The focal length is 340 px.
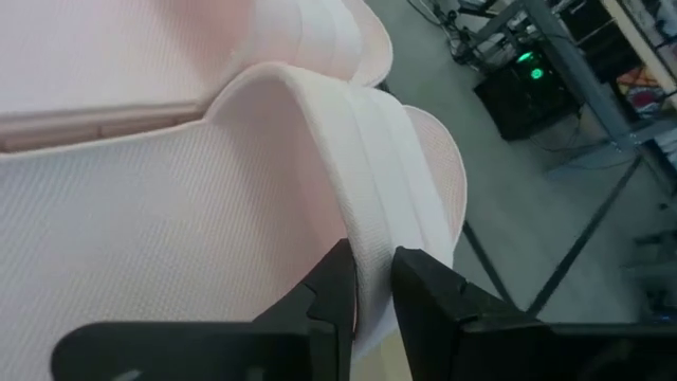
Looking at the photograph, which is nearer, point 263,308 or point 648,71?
point 263,308

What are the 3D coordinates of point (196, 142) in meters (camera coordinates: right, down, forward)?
(-0.049, -0.017, 0.117)

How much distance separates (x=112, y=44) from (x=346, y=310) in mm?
116

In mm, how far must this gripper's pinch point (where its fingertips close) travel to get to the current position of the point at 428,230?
24

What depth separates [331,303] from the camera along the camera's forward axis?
65mm

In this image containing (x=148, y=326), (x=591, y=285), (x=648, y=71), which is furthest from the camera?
(x=591, y=285)

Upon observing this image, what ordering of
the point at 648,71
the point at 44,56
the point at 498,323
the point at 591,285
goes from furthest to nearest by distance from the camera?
the point at 591,285, the point at 648,71, the point at 44,56, the point at 498,323

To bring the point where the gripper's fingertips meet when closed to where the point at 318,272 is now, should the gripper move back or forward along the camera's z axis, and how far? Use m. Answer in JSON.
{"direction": "back", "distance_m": 0.030}

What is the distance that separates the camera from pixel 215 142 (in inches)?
4.69

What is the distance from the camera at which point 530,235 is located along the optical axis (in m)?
2.053

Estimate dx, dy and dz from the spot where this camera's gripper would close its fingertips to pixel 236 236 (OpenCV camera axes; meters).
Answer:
(-0.045, -0.004, 0.007)

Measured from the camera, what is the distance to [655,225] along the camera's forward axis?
3.206m

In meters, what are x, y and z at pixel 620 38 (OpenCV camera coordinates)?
(1.705, -0.937, 2.059)

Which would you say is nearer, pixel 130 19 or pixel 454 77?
pixel 130 19

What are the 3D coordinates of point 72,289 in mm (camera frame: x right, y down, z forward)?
(-71, 26, 90)

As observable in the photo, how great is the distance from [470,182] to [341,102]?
1983 millimetres

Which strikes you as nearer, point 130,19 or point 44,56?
point 44,56

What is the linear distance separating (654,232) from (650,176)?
93.3 centimetres

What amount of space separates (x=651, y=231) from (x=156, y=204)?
4204mm

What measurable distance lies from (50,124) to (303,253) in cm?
8.4

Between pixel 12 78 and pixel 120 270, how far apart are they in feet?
0.200

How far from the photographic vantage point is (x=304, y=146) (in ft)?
0.385

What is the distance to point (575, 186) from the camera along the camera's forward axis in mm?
2659

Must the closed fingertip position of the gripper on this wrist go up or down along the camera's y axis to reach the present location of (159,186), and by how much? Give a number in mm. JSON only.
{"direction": "up", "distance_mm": 20}

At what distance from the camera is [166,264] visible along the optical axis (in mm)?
103

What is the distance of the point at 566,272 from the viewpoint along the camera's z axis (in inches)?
82.86

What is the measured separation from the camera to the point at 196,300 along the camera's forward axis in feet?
0.344
